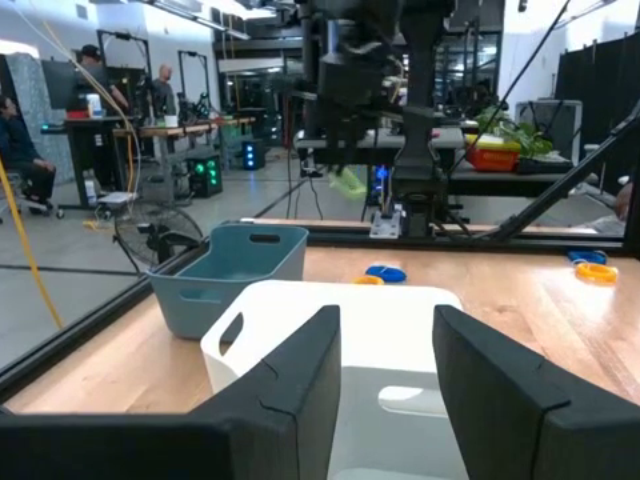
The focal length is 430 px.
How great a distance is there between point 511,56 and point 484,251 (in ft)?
11.72

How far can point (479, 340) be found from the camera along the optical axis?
8.0cm

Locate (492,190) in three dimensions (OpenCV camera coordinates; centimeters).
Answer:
(44.9, -13.0, 110.0)

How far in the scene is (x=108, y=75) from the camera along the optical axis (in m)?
4.02

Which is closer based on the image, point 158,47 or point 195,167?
point 195,167

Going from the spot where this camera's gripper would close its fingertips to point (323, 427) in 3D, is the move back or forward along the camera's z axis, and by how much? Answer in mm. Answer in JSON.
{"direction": "back", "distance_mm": 31}

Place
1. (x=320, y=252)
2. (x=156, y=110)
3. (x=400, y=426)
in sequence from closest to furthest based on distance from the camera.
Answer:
(x=400, y=426) → (x=320, y=252) → (x=156, y=110)

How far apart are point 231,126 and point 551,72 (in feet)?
10.99

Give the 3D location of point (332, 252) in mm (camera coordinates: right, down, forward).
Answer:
(23, 22, 748)

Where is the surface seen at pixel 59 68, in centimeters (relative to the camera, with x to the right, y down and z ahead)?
(-213.8, -140.9, 364.8)

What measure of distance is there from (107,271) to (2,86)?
2.86 m

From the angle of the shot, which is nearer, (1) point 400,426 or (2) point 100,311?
(1) point 400,426

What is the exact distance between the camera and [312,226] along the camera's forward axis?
0.85 metres

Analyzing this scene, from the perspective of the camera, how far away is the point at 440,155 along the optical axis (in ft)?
3.60

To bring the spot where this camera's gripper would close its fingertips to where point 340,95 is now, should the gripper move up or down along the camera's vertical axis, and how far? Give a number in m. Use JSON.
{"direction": "up", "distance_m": 0.160}

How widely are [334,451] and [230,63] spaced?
17.046ft

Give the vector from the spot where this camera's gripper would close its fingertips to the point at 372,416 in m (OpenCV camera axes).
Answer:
(0.019, 0.098, 0.176)

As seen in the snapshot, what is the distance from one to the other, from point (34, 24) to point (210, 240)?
16.501 ft

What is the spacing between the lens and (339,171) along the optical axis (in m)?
0.49

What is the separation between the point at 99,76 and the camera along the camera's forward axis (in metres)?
3.93

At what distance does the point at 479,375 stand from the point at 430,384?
210 mm

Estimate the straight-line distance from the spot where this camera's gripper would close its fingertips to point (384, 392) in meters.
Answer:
0.19

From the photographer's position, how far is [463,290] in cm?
58.4

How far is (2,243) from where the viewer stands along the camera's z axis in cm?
359.7

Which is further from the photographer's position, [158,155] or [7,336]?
[158,155]

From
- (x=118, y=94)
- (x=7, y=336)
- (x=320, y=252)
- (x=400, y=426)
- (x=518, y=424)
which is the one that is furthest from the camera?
(x=118, y=94)

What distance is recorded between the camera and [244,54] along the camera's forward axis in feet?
16.22
